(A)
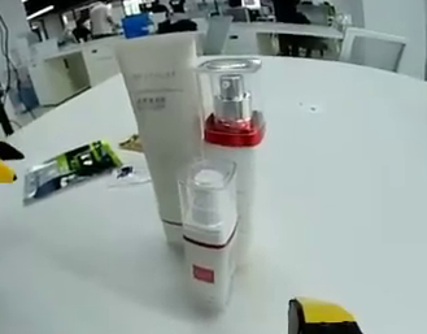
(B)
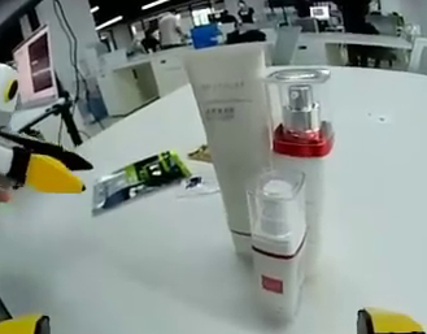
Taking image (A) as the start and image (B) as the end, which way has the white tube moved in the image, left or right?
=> right
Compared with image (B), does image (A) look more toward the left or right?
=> right
